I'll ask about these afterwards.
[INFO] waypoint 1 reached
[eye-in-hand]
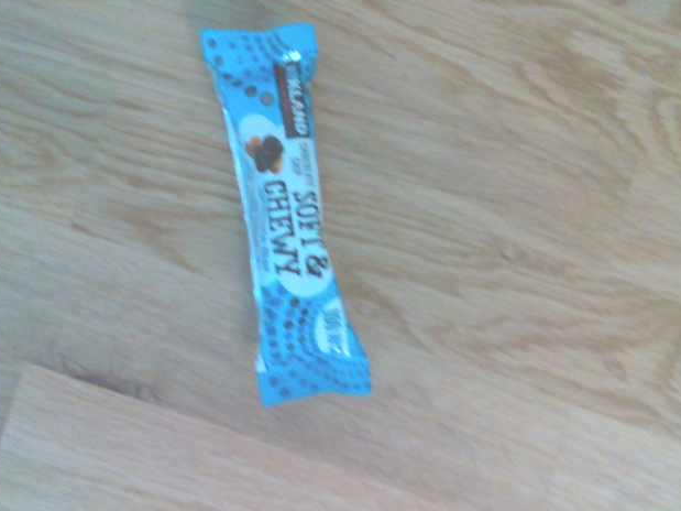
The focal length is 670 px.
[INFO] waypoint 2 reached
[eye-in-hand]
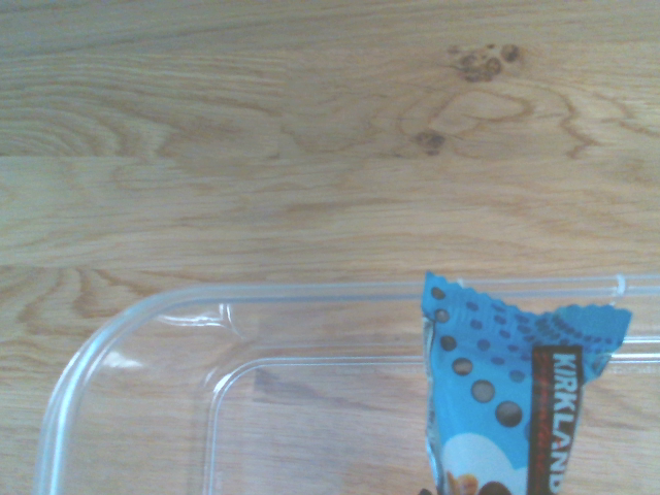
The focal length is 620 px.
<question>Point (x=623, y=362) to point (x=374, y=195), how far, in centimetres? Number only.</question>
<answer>11.3</answer>
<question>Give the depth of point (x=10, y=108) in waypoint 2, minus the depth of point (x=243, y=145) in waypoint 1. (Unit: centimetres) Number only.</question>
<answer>5.6</answer>
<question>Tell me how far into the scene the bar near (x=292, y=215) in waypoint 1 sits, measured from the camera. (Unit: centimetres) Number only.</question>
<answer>24.1</answer>
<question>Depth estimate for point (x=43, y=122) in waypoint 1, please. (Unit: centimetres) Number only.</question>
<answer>25.0</answer>
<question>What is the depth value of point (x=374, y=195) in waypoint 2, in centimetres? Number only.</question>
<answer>25.9</answer>
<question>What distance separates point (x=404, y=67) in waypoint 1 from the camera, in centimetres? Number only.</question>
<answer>26.3</answer>
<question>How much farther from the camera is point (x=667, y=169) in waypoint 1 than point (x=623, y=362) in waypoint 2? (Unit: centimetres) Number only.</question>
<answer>3.9</answer>
